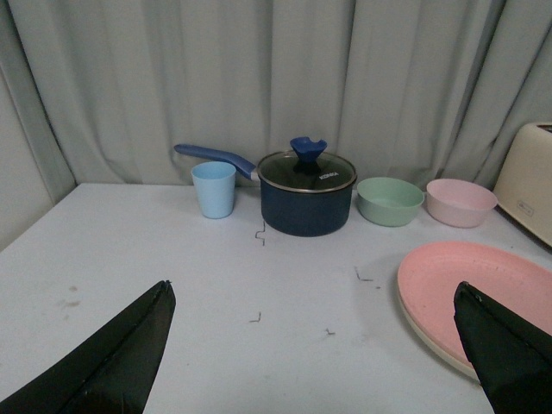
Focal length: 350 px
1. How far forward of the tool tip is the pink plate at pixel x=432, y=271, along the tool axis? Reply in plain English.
The forward offset of the pink plate at pixel x=432, y=271 from the gripper's fingertips along the approach axis is 29.6 cm.
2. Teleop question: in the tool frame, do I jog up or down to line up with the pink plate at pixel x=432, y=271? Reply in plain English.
In the tool frame, pointing straight at the pink plate at pixel x=432, y=271 requires the gripper to move down.
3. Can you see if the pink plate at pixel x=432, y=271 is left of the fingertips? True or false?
false
